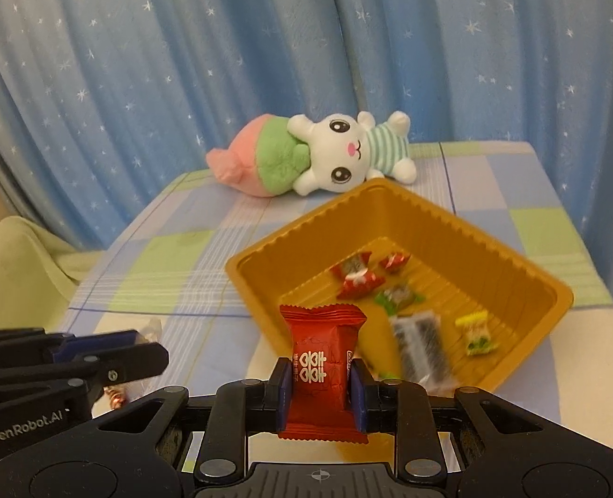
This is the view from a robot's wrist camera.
The distance from the camera to the spot at [110, 375] comes out to 0.134 meters.
From where the picture was taken, the spot at [196, 240] is about 0.559 meters away.
In this image, the depth of the spot at [238, 390] is roughly 0.088 meters.
The spot at [107, 307] is at a depth of 0.496 meters.
Between the spot at [380, 246] and the spot at [140, 69], the one that comes first in depth is the spot at [380, 246].
The distance between the lens and the spot at [417, 58] is 0.613 meters.
